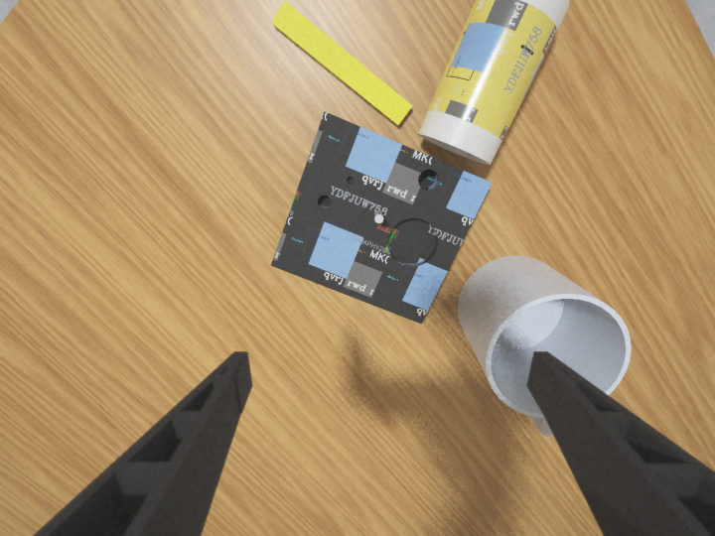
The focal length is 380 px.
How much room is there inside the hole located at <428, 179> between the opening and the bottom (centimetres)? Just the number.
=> 1.6
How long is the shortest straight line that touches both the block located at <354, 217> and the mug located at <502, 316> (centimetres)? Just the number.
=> 2.3
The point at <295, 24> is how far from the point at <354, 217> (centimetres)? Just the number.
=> 12.8
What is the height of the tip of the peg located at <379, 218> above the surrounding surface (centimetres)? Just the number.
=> 1.9
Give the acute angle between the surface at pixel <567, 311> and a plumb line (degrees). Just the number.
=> 1
